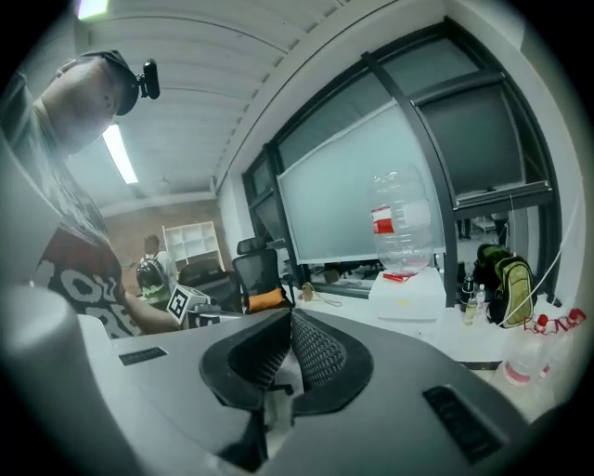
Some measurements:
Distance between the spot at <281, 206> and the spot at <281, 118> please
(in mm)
I'd say 1144 millimeters.

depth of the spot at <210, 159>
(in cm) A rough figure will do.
Roughly 210 centimeters.

